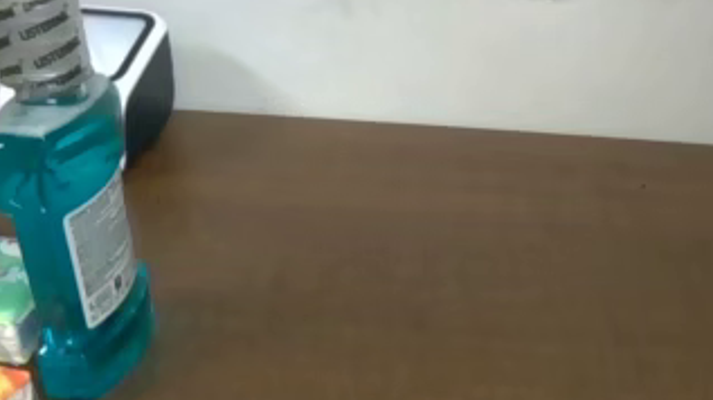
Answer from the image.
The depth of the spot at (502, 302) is 16.0 inches.
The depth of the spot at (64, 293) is 12.5 inches.
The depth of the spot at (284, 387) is 13.8 inches.
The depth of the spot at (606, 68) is 23.3 inches.
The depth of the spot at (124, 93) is 20.5 inches.
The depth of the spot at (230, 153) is 22.8 inches.
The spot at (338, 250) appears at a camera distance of 18.0 inches.
